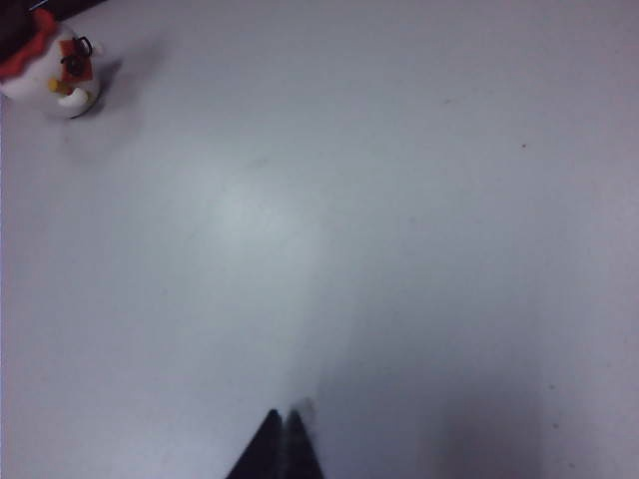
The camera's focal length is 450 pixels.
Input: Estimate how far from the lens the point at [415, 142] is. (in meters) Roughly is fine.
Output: That's 0.17 meters.
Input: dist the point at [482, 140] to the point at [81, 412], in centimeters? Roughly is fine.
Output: ~18 centimeters
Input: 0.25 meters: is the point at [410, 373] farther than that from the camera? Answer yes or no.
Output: No
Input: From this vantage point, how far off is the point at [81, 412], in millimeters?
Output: The camera is 173 millimeters from the point at [81, 412].
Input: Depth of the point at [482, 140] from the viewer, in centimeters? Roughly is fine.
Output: The point at [482, 140] sits about 16 centimeters away.
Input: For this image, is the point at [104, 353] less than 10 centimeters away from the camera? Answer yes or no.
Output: No
